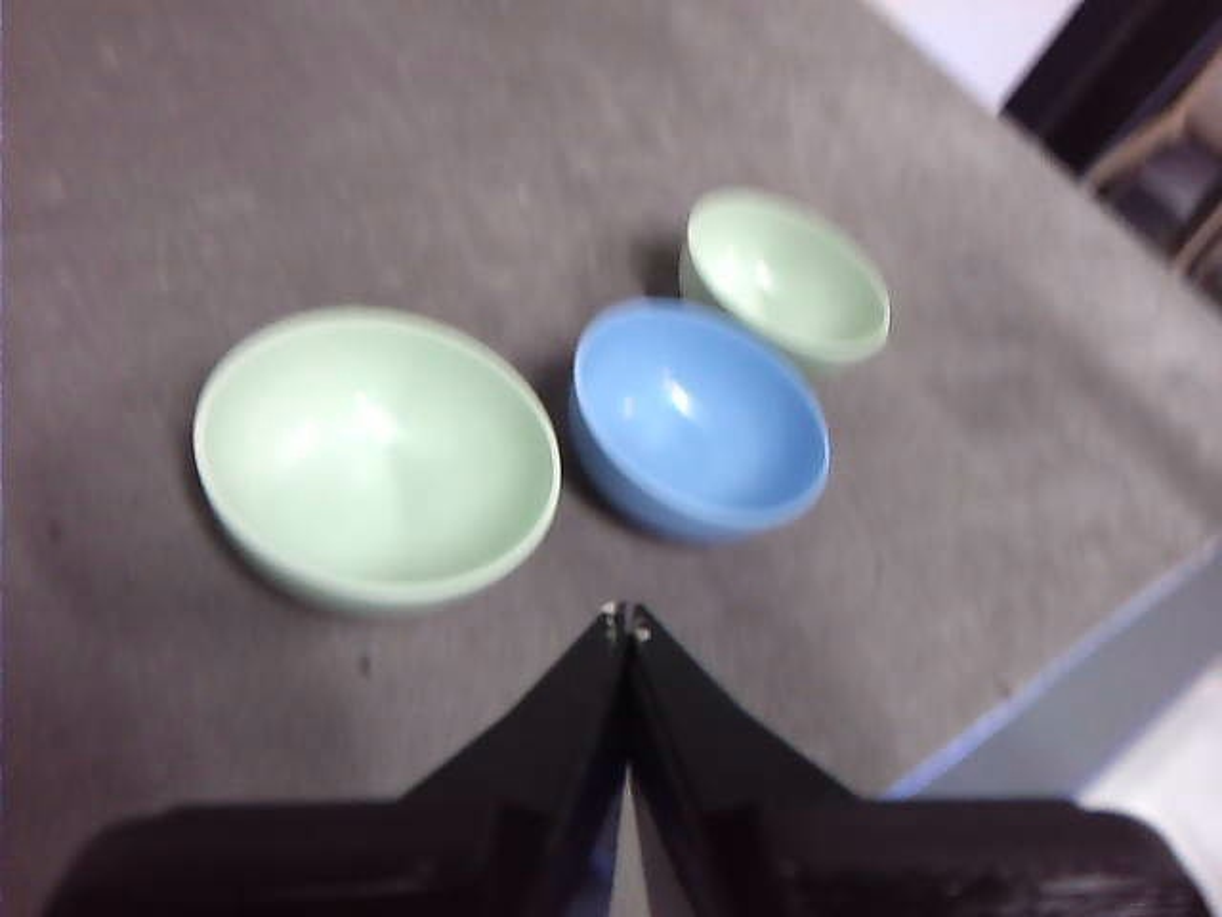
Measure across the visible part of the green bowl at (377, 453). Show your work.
Actual span: about 13.7 cm
Edge pixels: (195, 459), (560, 459)
Span in pixels = 560 - 195 = 365 px
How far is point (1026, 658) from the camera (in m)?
0.477
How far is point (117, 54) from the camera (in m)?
0.490
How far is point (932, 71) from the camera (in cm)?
98.3
